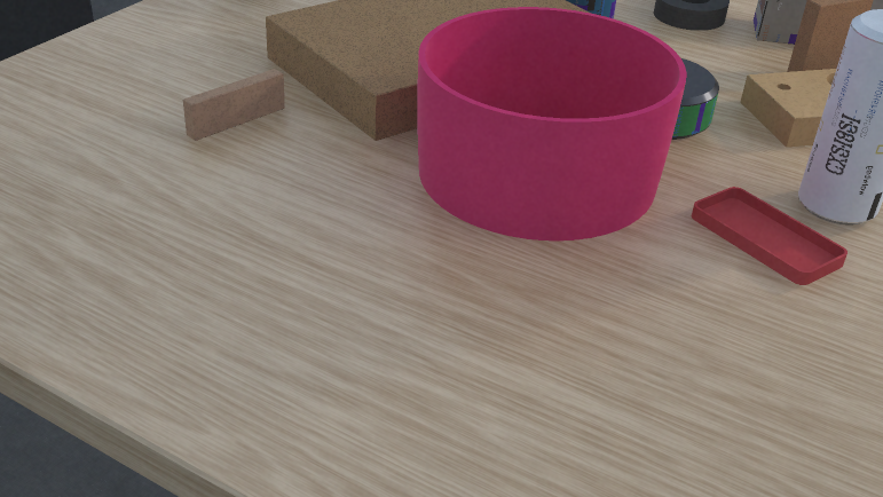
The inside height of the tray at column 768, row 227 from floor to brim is 0.8cm.
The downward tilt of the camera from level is 35°.
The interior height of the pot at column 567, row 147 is 8.6cm.
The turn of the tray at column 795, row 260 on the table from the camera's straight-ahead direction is 38°.
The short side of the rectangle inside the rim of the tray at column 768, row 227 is 4.3cm.
